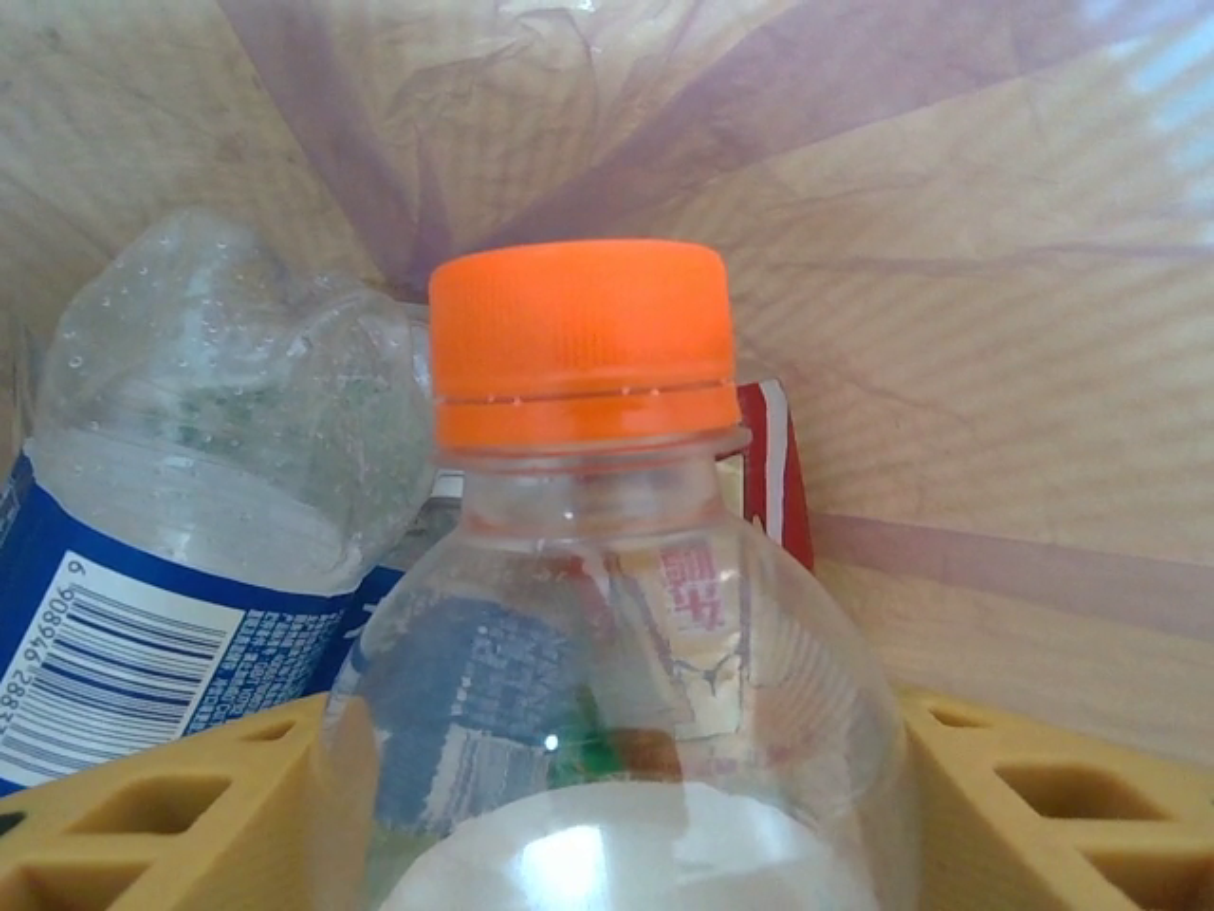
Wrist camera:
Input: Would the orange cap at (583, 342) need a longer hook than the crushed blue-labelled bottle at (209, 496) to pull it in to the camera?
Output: No.
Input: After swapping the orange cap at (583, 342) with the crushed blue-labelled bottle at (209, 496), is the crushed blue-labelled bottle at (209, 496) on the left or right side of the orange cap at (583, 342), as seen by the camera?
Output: Right.
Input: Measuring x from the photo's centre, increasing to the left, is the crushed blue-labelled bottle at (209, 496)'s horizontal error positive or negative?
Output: Positive.
